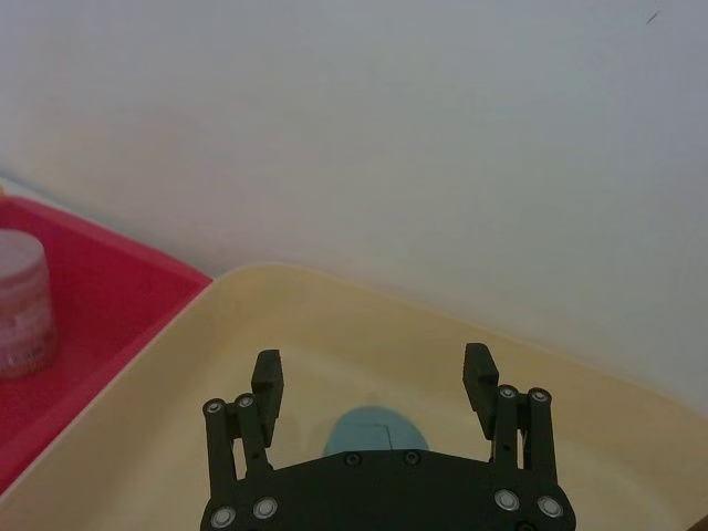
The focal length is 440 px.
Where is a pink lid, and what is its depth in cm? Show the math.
Pixel: (20, 249)
Edge pixels: (22, 232), (22, 280)
Size in pixels = 280 - 232 = 48 px
Actual size ~ 2.8 cm
Distance from the camera = focal length * actual size / size in pixels = 440 * 2.8 / 48 = 25.7 cm
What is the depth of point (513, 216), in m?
0.29
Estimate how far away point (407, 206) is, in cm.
31.3
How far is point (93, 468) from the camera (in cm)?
20.1
